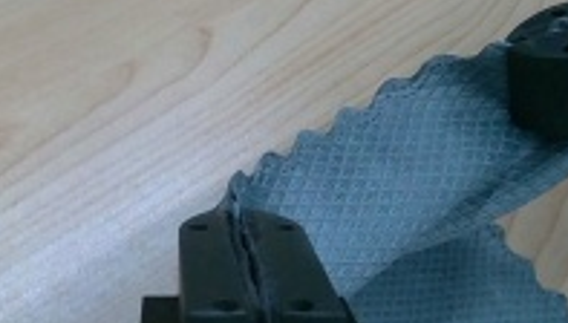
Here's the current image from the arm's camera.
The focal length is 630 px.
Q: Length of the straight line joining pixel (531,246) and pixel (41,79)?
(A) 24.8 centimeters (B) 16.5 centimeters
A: B
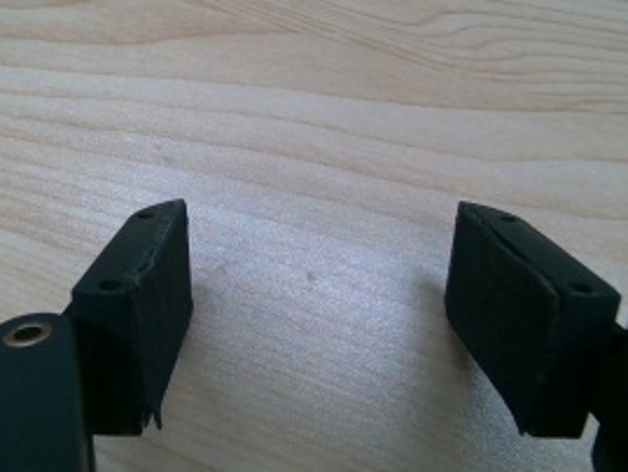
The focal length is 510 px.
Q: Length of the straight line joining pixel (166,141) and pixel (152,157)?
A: 0.6 centimeters.
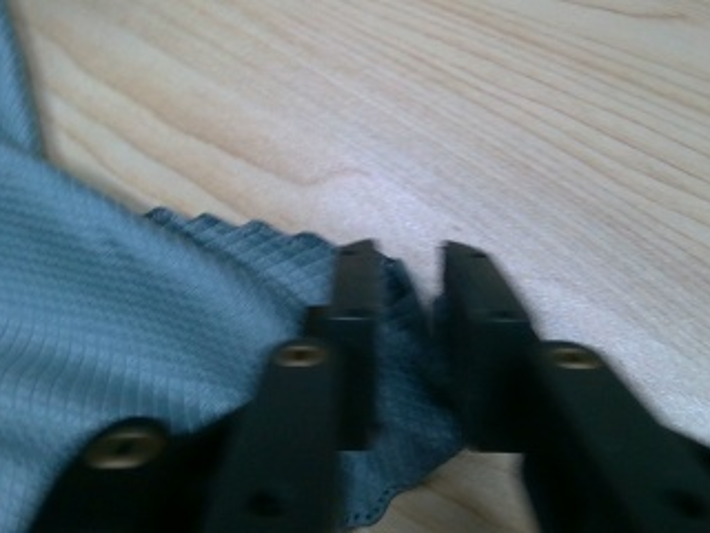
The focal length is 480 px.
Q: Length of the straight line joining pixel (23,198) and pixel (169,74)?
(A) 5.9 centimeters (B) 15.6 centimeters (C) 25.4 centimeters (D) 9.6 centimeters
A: A
